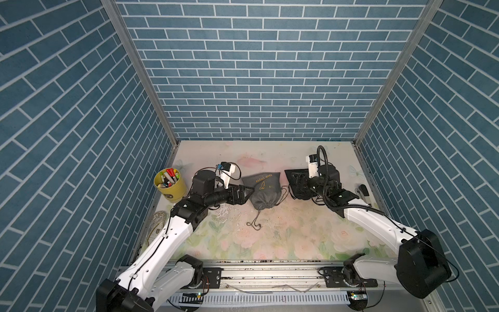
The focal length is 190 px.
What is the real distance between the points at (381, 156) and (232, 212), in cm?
85.5
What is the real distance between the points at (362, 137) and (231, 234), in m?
0.99
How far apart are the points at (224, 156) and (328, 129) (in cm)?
67.1
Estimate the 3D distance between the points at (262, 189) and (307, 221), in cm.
26.4
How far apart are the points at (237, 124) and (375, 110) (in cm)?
79.0
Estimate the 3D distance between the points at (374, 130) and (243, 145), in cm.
78.3
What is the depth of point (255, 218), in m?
0.91
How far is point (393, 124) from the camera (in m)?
0.94
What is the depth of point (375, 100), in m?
1.04
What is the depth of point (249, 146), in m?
1.23
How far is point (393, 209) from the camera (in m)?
0.95
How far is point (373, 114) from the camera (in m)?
1.09
